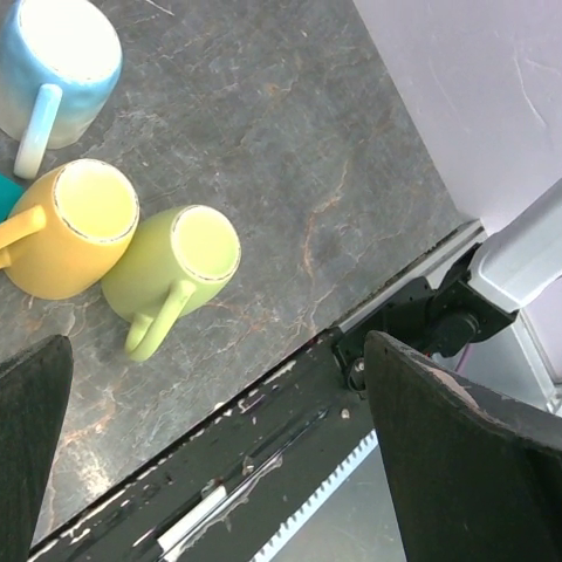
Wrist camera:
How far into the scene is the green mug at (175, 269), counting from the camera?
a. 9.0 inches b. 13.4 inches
b
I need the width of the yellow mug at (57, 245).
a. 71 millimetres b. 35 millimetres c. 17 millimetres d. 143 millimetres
a
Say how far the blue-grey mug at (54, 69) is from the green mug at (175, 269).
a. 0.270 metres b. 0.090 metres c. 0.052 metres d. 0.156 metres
d
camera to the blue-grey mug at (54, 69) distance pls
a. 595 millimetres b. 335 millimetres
b
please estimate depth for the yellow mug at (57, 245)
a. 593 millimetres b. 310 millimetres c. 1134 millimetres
b
